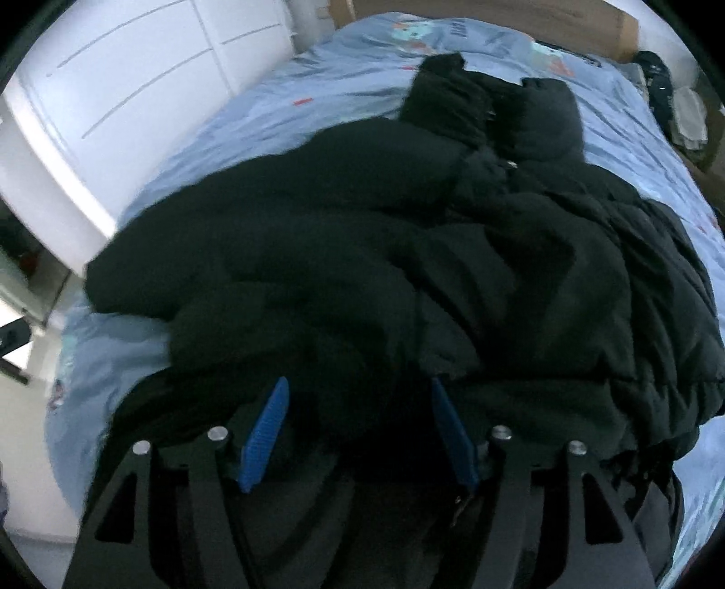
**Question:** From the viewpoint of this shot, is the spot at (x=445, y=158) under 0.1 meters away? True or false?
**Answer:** false

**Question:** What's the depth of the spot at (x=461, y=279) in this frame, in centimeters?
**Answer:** 15.7 centimeters

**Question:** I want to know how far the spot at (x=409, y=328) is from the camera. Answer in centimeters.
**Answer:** 15.0 centimeters

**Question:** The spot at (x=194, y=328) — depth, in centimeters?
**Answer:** 18.5 centimeters

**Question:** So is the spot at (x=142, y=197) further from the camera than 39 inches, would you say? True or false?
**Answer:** false

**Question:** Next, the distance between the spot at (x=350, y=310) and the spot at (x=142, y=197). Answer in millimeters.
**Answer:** 585 millimeters

